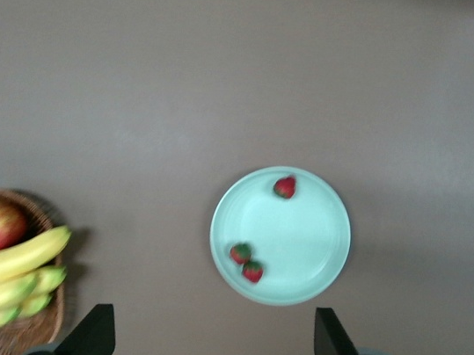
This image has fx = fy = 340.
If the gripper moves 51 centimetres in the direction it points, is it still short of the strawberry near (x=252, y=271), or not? nope
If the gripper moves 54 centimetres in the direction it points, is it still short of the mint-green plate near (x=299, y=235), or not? nope
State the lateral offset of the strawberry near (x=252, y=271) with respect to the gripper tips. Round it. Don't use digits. three centimetres right
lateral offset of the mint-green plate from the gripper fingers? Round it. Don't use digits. ten centimetres right
